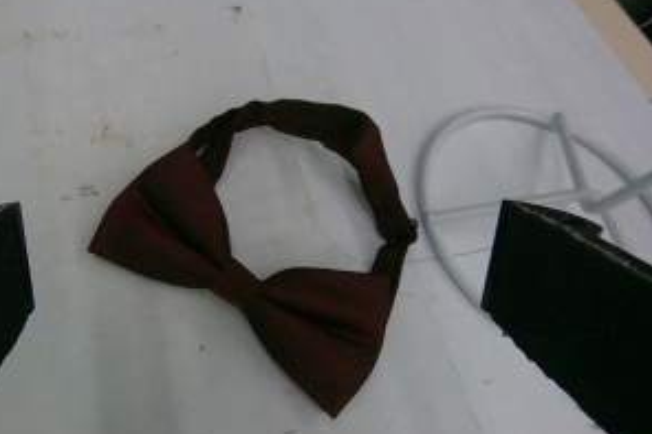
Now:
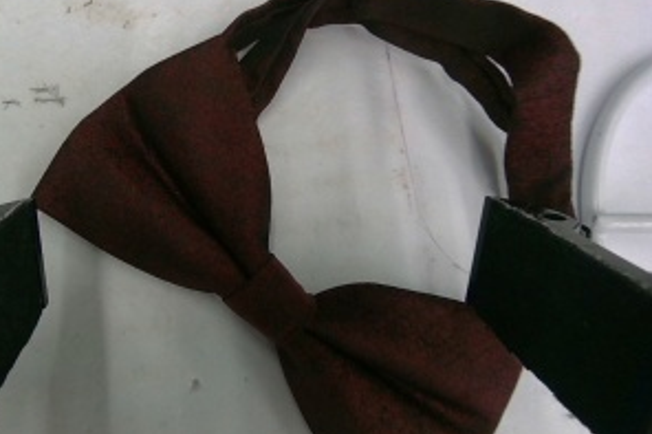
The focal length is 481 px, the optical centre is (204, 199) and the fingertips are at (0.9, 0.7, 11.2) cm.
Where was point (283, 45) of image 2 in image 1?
[222, 144]
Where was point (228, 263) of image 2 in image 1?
[207, 264]
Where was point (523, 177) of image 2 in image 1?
[374, 197]
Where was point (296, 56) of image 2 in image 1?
[230, 149]
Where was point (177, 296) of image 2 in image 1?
[183, 294]
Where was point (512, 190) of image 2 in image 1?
[371, 206]
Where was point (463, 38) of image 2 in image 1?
[324, 125]
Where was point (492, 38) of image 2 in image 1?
[338, 123]
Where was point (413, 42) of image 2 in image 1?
[300, 131]
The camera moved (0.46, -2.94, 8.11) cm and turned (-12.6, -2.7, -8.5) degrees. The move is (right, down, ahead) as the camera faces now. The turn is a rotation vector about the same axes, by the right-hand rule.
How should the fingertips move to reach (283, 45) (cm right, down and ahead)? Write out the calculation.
Match in image 1: (222, 144)
Lens distortion: small
Corrected for the turn = (222, 144) rotated by (12.6, 2.7, 8.5) degrees = (263, 38)
Parallax in x = 263 - 283 = -20 px
Pixels from centre = 263 - 204 = 59 px
Depth = (focal length × move right - pixels from centre × move ahead) / parallax = (481 × 0.46 - 59 × 8.11) / (-20) = (221.26 - 478.49) / (-20) = -257.23 / (-20) = 12.9 cm
Right of the camera = (x - centre x) × depth / focal length = (283 - 204) × 12.9 / 481 = 2.1 cm
Down from the camera = (y - centre y) × depth / focal length = (45 - 199) × 12.9 / 481 = -4.1 cm
Offset = (right, down, depth) - fingertips = (2.1, -4.1, 12.9) - (0.9, 0.7, 11.2) = (1.2, -4.8, 1.7) cm
Between the fingers? no
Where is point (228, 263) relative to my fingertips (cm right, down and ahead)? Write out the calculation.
Match in image 1: (207, 264)
Lens distortion: small
Corrected for the turn = (207, 264) rotated by (12.6, 2.7, 8.5) degrees = (228, 160)
Parallax in y = 160 - 263 = -103 px
Pixels from centre = 160 - 199 = -39 px
Depth = (focal length × move down - pixels from centre × move ahead) / parallax = (481 × (-2.94) - (-39) × 8.11) / (-103) = (-1414.14 - (-316.29)) / (-103) = -1097.85 / (-103) = 10.7 cm
Right of the camera = (x - centre x) × depth / focal length = (228 - 204) × 10.7 / 481 = 0.5 cm
Down from the camera = (y - centre y) × depth / focal length = (263 - 199) × 10.7 / 481 = 1.4 cm
Offset = (right, down, depth) - fingertips = (0.5, 1.4, 10.7) - (0.9, 0.7, 11.2) = (-0.4, 0.7, -0.5) cm
Between the fingers? yes
